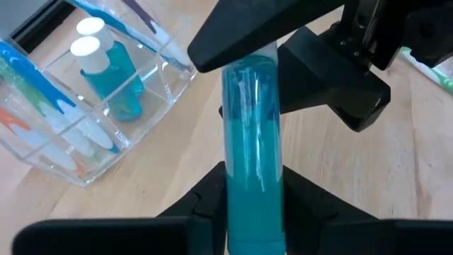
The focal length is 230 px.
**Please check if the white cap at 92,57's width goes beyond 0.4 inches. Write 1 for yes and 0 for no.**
1

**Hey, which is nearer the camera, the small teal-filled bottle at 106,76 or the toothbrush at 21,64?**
toothbrush

